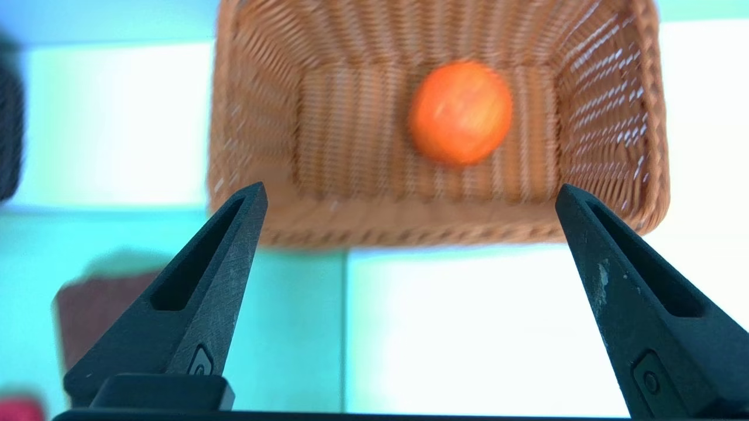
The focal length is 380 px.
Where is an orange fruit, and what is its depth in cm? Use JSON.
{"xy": [461, 106], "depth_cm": 27.1}
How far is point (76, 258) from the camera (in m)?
0.343
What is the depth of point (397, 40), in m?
0.310
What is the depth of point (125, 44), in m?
0.378
